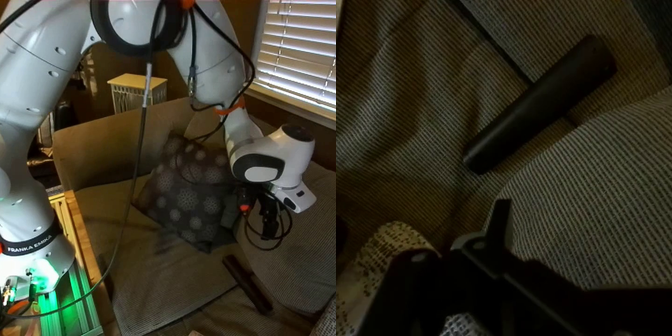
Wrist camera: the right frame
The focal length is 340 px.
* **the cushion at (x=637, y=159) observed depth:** 31 centimetres
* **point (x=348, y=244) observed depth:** 54 centimetres
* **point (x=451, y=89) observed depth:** 47 centimetres
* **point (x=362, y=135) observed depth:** 48 centimetres
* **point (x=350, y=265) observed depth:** 52 centimetres
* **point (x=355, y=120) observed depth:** 48 centimetres
